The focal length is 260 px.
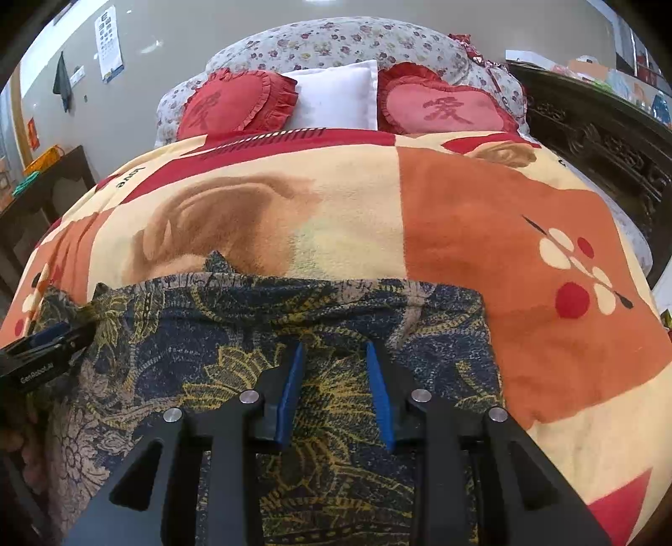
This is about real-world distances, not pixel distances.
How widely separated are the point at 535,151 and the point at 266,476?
0.455 m

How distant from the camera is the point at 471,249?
0.149 m

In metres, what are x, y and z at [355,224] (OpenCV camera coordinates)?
(0.011, -0.035, 0.152)

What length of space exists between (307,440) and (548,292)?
16.6 cm

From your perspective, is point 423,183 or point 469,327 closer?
point 469,327

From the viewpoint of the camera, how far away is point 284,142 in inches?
9.75

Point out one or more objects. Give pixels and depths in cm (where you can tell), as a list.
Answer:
- floral quilt (336, 42)
- dark carved headboard (596, 139)
- white pillow (336, 98): 53.2 cm

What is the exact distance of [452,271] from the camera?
145 millimetres

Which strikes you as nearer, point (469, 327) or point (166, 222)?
point (469, 327)

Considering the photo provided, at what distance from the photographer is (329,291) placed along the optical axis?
0.392 feet

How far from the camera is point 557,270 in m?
0.132

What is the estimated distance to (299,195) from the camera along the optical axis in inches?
6.17

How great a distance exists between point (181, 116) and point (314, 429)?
0.978m

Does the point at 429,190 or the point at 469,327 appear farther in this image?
the point at 429,190

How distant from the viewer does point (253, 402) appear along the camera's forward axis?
0.073 meters

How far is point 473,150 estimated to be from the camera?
1.010ft

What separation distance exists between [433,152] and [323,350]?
189 millimetres

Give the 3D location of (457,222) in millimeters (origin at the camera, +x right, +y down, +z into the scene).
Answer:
(81, -40, 158)
